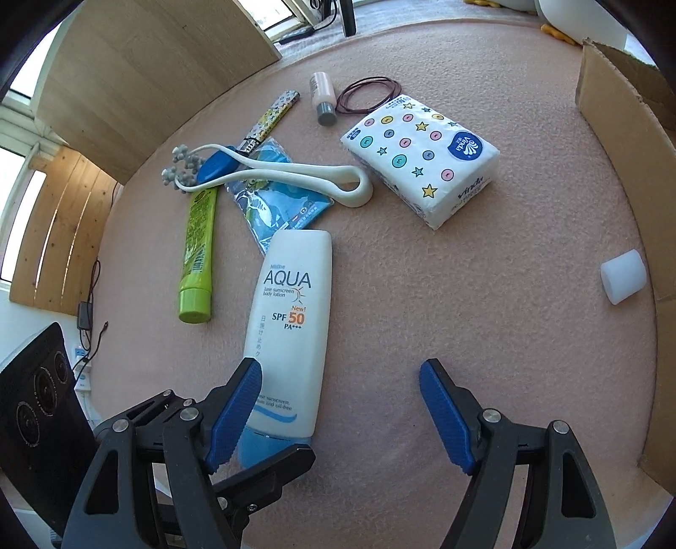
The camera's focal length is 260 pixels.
Figure out whether the tube near (292, 320) or the small bottle near (323, 99) is nearer the camera.
A) the small bottle B) the tube

B)

Please compute the straight-line distance between the small bottle near (323, 99) and the tissue pack near (422, 156).
A) 17.1 cm B) 8.2 cm C) 5.7 cm D) 11.9 cm

D)

I'm wondering how far the spot at (280, 282) is from the tube near (292, 320).
A) 0.3 cm B) 1.1 cm C) 0.6 cm D) 2.2 cm

D)

Camera distance of the patterned stick near (270, 118)?
A) 19.9 cm B) 41.4 cm C) 180.0 cm D) 86.4 cm

A)

